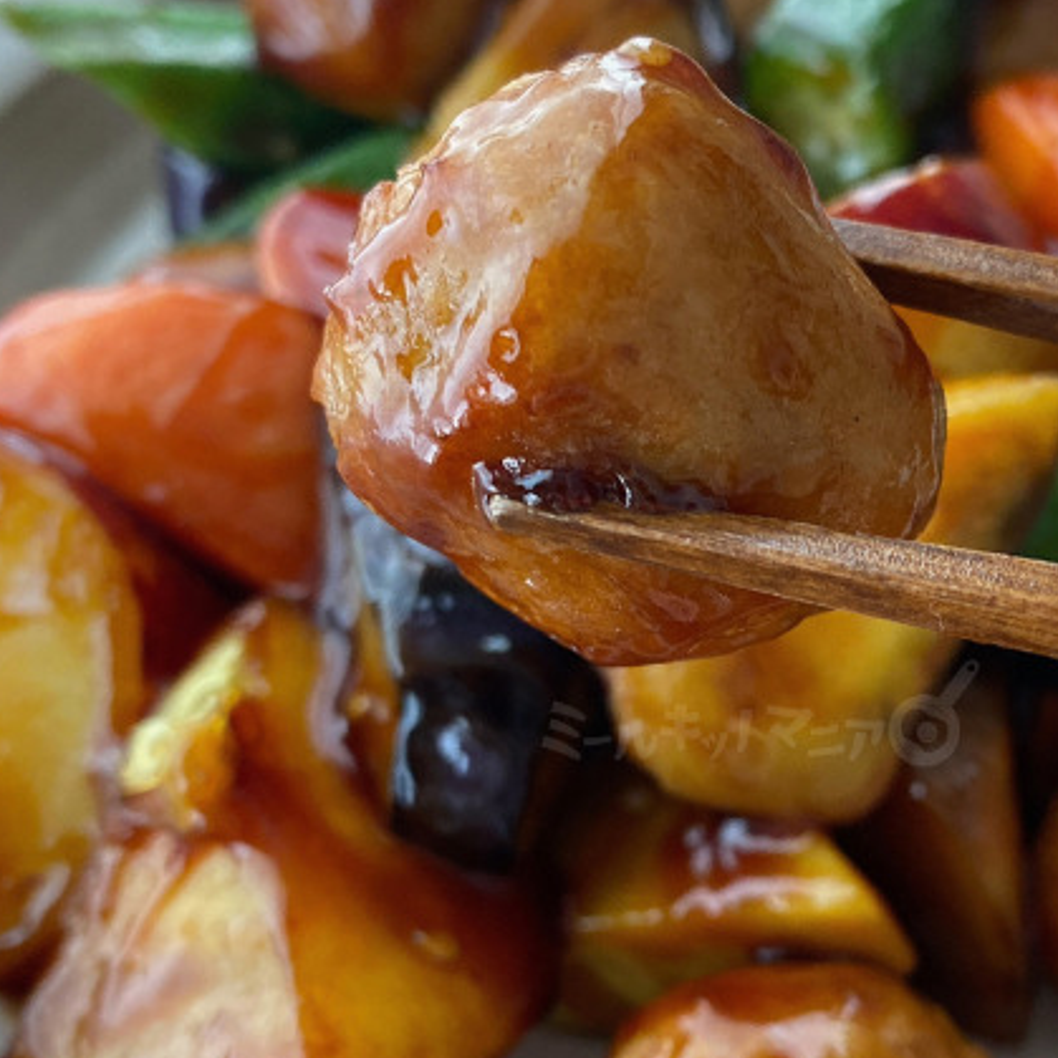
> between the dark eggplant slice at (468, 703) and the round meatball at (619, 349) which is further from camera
dark eggplant slice
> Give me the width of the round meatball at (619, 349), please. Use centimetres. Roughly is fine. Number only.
3
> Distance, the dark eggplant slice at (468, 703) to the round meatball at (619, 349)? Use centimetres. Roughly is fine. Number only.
5
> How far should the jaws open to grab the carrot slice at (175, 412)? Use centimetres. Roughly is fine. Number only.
2
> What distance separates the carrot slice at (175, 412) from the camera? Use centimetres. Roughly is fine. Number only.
18
